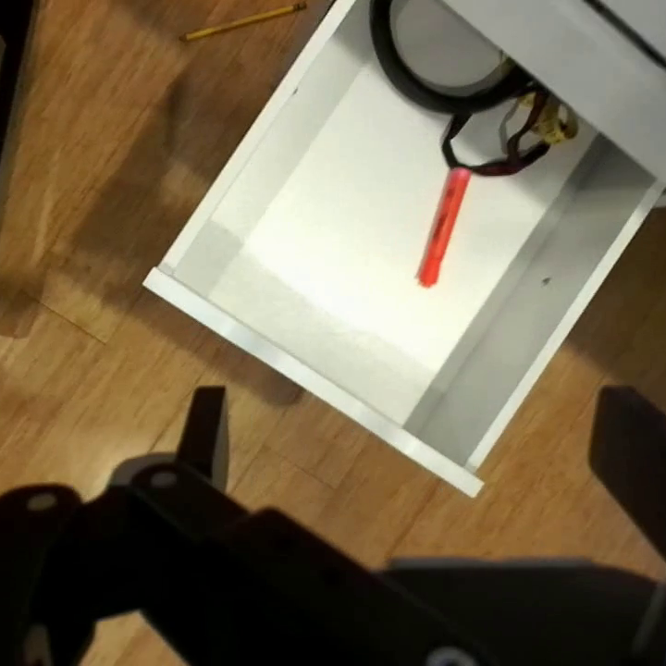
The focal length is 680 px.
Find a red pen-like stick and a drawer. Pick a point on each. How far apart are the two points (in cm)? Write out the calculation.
Red pen-like stick: pixel (459, 177), depth ≈ 66.9 cm
Drawer: pixel (290, 265), depth ≈ 65.9 cm
Gap across the image ≈ 18.8 cm
Depth gap = 66.9 − 65.9 = 1.0 cm
Straight-line distance = √(gap across the image² + depth gap²) = √(18.8² + 1.0²) = 18.8 cm
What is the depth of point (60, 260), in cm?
95.4
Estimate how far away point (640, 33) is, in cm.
42.7
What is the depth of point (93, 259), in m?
0.960
